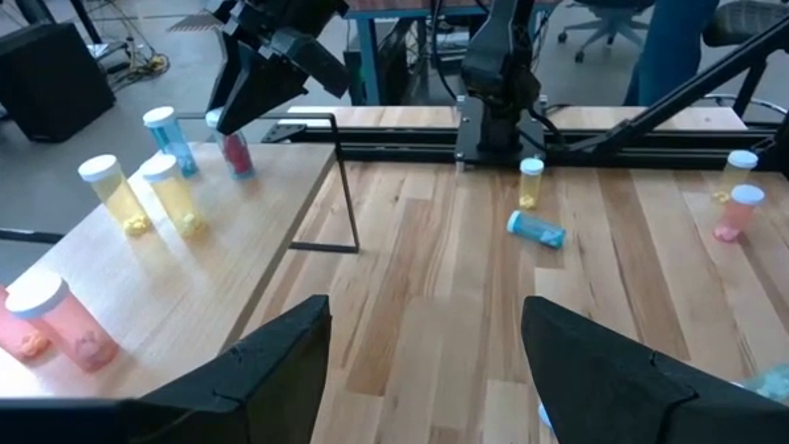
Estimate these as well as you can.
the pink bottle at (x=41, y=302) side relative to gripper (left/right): Left
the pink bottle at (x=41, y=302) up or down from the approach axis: Down
